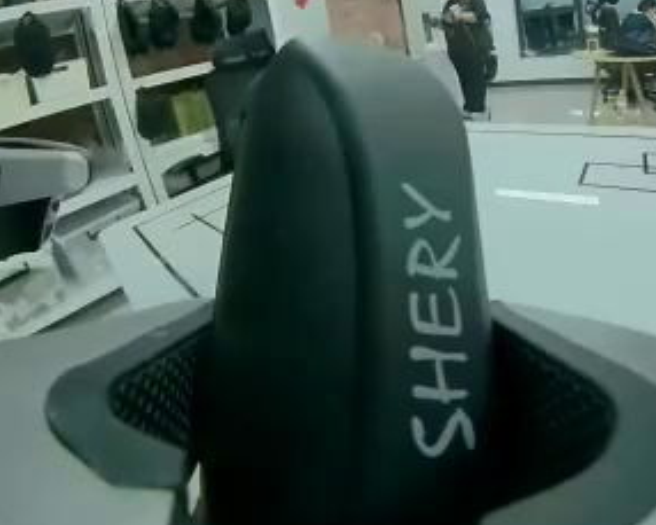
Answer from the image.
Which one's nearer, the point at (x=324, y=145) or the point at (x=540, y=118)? The point at (x=324, y=145)
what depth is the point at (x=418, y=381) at 81 millimeters
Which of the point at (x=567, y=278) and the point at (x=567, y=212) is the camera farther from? The point at (x=567, y=212)
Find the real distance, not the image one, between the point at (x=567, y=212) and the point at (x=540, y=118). 3441 millimeters
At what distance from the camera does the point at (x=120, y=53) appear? 1257 millimeters
